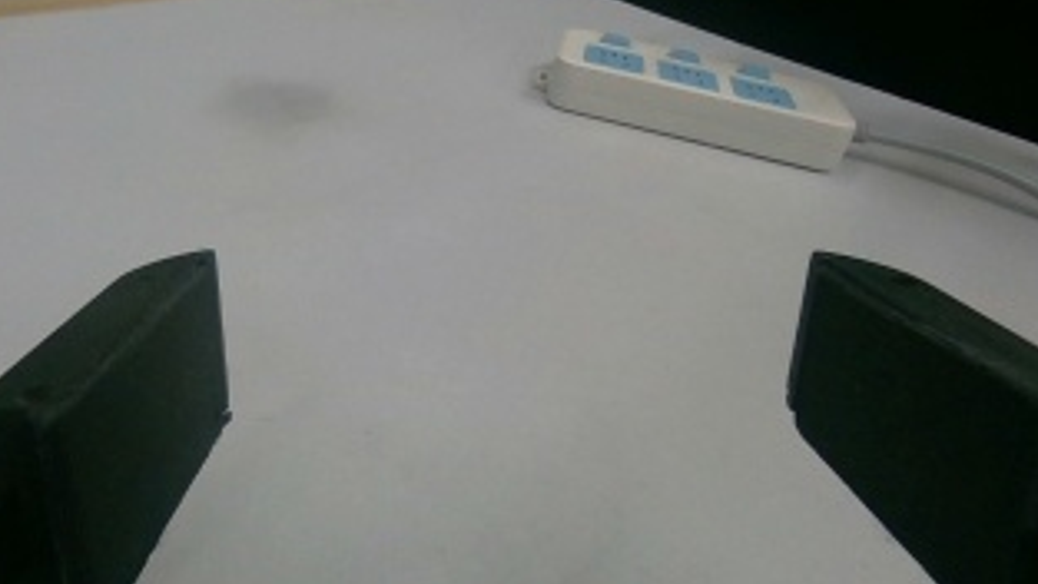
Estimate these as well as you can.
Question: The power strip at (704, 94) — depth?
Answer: 0.382 metres, roughly.

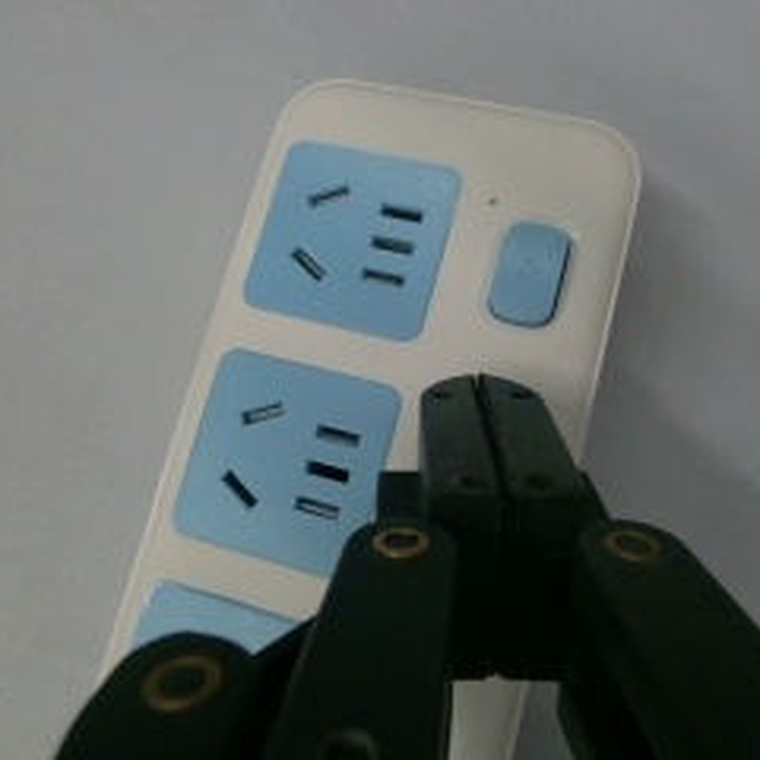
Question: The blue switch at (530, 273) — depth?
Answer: 0.118 metres, roughly.

